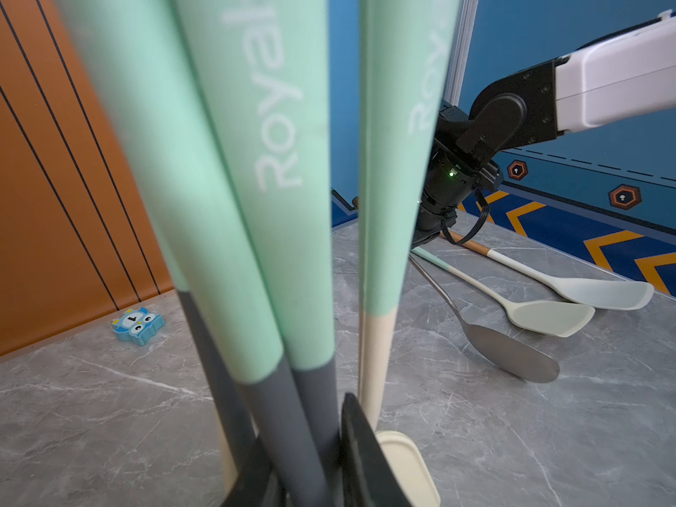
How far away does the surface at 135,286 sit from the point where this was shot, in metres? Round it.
0.50 metres
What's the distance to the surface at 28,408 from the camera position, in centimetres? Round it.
33 centimetres
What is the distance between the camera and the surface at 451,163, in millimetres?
321 millimetres
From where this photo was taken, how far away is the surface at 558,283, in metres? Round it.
0.53 metres
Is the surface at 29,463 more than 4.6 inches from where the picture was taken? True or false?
True
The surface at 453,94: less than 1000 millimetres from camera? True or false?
True
